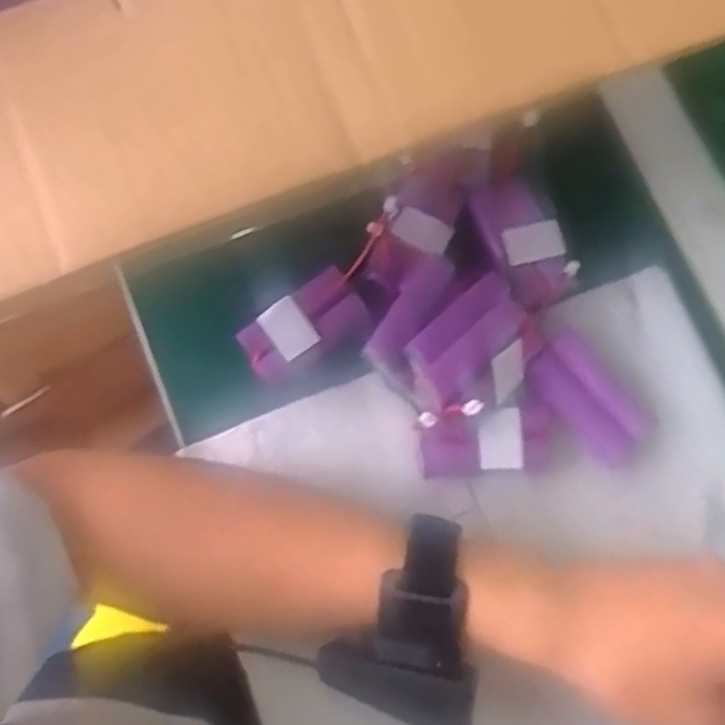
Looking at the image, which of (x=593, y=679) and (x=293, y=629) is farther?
(x=293, y=629)

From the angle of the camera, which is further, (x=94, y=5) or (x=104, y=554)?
(x=104, y=554)

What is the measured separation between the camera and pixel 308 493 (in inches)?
13.20

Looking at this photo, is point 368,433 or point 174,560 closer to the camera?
point 174,560

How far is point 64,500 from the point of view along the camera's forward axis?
31.7 centimetres

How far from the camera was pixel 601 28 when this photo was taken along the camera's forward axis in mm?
253

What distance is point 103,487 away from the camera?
0.32m

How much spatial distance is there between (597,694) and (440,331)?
0.17 metres

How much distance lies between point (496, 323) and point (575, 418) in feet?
0.21

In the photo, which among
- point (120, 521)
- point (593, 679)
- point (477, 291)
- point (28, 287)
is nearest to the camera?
point (28, 287)

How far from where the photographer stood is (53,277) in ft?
0.76

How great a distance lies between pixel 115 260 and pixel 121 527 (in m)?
0.14

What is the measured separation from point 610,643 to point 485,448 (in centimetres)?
10.3

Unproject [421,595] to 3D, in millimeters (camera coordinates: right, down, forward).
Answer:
(24, 94, 293)

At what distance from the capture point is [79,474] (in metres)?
0.33

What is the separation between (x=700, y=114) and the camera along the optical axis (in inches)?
29.39

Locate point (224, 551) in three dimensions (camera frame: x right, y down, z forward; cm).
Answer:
(-6.1, 8.3, 32.1)

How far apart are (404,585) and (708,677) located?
126mm

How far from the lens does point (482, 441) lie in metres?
0.35

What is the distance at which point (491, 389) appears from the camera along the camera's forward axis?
13.71 inches

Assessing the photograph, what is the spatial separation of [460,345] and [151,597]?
18.2 centimetres

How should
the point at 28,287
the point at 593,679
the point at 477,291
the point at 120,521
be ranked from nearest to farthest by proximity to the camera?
1. the point at 28,287
2. the point at 593,679
3. the point at 120,521
4. the point at 477,291

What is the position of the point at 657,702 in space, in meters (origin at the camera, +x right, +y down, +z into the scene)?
(0.117, 0.135, 0.290)
